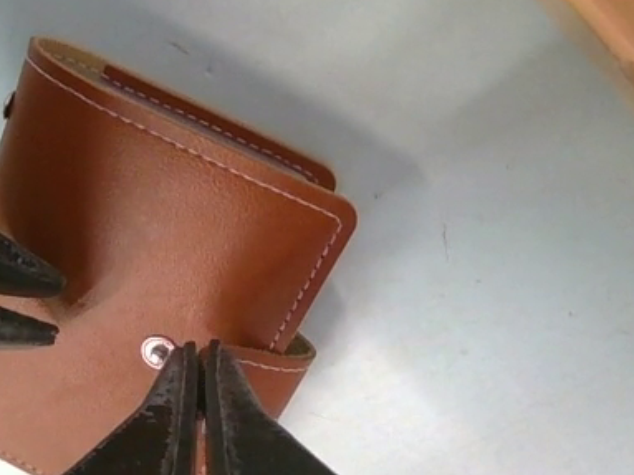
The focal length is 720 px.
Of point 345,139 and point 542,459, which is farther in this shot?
point 542,459

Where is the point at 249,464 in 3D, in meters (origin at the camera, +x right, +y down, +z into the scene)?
(-0.008, 0.027, 0.083)

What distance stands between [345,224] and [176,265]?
37 millimetres

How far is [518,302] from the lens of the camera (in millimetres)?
178

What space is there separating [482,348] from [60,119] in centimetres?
11.4

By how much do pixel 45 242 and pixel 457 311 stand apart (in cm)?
9.9

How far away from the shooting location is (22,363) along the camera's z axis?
16.5 cm

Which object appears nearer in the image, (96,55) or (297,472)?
(297,472)

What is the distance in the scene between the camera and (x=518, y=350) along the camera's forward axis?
18.4 cm

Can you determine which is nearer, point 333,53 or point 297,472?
point 297,472

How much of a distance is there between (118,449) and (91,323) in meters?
0.079

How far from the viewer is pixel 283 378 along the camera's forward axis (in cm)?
16.4

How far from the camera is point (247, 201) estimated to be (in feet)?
0.478

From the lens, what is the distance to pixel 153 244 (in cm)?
15.1

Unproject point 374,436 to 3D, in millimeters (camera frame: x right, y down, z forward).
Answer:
(15, 54, 197)

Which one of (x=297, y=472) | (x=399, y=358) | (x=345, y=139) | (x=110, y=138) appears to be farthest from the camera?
(x=399, y=358)

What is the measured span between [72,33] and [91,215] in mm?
41

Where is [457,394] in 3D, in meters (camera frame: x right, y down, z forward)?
(0.036, 0.041, 0.190)

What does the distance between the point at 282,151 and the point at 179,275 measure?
0.119 feet

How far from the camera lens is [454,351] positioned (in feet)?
0.606

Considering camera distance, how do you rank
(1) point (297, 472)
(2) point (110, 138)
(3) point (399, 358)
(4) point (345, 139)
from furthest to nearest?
(3) point (399, 358)
(4) point (345, 139)
(2) point (110, 138)
(1) point (297, 472)

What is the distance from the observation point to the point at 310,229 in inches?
5.80

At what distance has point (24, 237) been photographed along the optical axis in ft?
0.501
